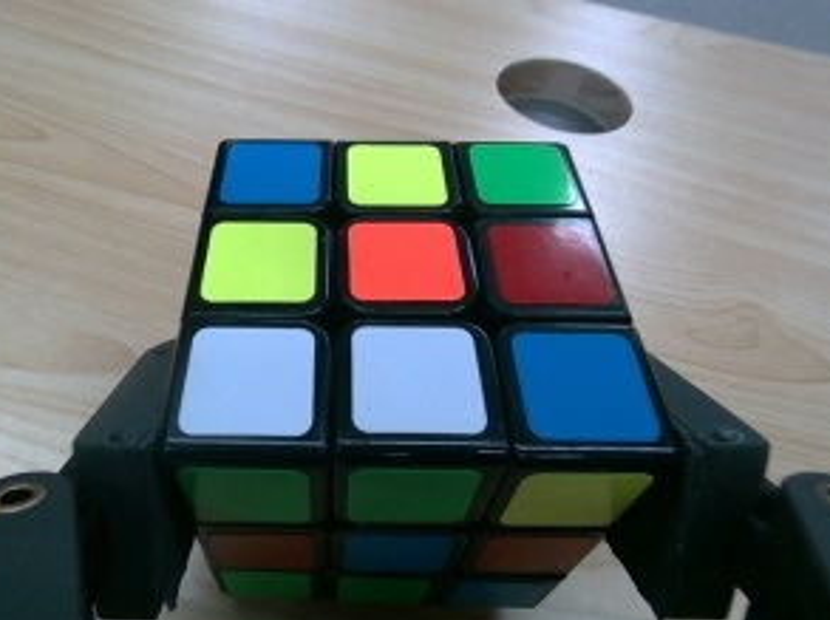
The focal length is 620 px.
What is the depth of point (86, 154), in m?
0.18
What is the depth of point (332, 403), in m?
0.07
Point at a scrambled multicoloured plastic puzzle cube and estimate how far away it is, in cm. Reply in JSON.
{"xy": [417, 431], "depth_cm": 6.5}
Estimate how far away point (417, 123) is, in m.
0.21
